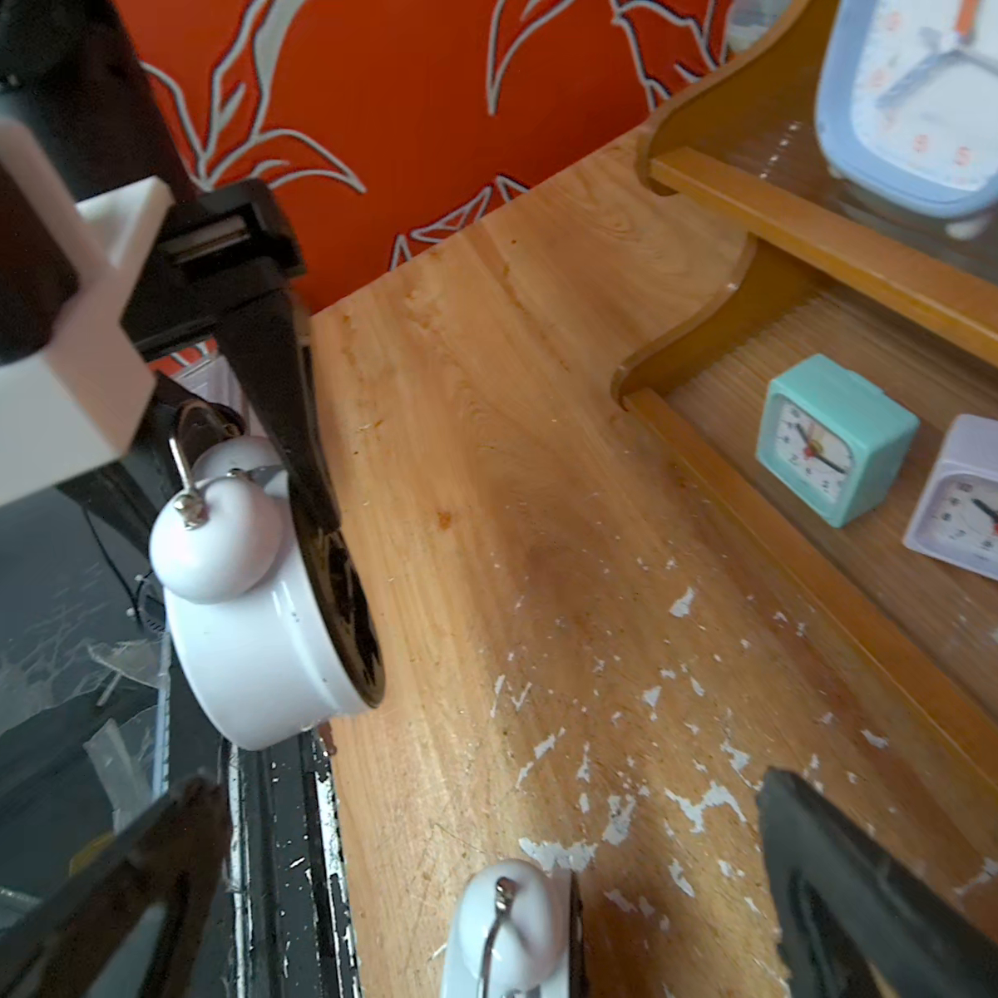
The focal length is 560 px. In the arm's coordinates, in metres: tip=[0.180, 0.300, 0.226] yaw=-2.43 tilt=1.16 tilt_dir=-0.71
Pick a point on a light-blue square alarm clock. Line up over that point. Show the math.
Light-blue square alarm clock: pixel (832, 431)
Spot straight below the gripper: (637, 909)
Offset right in the picture: about 0.127 m
Offset up in the picture: about 0.165 m
Picture right, in the arm's axes = (cos(yaw), sin(yaw)) = (cos(-2.43), sin(-2.43)) = (-0.757, -0.653)
Picture up, in the arm's axes = (-sin(yaw), cos(yaw)) = (0.653, -0.757)
Move = offset right * picture right + offset up * picture up = 0.127 * (-0.757, -0.653) + 0.165 * (0.653, -0.757) = (0.012, -0.208) m
Goal = tip + move = (0.180, 0.300) + (0.012, -0.208) = (0.192, 0.092) m
Distance to move = sqrt(0.012^2 + (-0.208)^2) = 0.208 m
Lined up before the move (within 0.02 m)? 0.208 >= 0.02, so no
